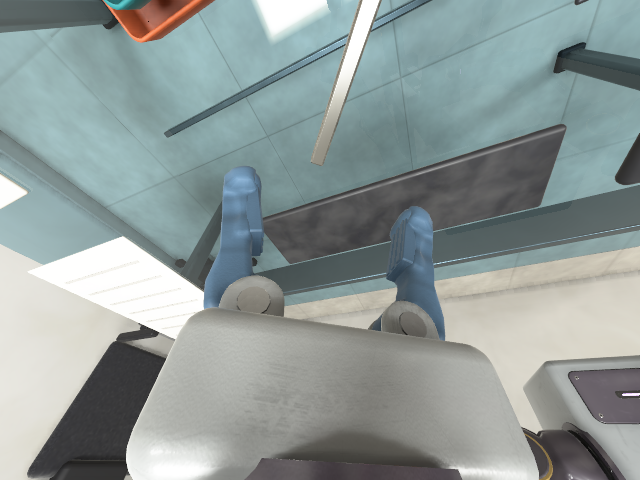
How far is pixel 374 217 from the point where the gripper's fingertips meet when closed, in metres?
0.27

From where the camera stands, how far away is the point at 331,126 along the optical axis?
0.27m

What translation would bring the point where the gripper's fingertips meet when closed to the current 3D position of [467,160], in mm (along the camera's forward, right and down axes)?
(177, 189, -85)

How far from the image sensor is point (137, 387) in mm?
1328

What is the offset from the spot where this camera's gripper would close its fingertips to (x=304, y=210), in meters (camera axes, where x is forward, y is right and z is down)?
(0.249, -0.031, -0.029)

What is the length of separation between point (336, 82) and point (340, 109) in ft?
0.09

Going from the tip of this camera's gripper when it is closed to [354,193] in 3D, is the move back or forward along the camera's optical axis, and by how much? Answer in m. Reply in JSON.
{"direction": "forward", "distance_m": 0.222}

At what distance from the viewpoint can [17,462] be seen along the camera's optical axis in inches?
36.18

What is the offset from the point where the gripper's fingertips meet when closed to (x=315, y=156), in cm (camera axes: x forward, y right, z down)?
(17.6, -1.2, -9.0)

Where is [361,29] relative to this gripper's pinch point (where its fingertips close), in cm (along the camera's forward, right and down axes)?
(8.7, 3.2, -17.4)

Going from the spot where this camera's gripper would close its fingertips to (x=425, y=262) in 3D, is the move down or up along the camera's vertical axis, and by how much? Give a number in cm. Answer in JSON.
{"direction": "down", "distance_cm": 2.9}

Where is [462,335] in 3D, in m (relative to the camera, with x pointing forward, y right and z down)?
(1.776, 1.120, 0.751)

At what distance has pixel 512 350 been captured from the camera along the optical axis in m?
1.60

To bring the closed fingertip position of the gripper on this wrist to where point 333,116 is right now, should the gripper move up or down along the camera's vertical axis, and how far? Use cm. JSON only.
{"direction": "up", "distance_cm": 12.3}

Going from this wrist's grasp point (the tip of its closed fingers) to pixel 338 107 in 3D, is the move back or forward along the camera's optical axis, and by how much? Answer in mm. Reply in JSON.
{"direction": "forward", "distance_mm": 134}

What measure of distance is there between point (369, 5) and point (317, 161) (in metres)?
0.15

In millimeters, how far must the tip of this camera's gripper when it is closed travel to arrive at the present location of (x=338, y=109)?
187

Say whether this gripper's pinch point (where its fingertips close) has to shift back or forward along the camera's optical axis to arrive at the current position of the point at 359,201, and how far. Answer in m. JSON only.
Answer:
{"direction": "forward", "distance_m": 0.232}

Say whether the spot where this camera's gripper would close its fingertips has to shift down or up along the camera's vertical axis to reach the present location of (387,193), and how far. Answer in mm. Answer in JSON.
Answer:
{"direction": "up", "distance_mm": 50}

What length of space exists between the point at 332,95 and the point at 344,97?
1.3 centimetres
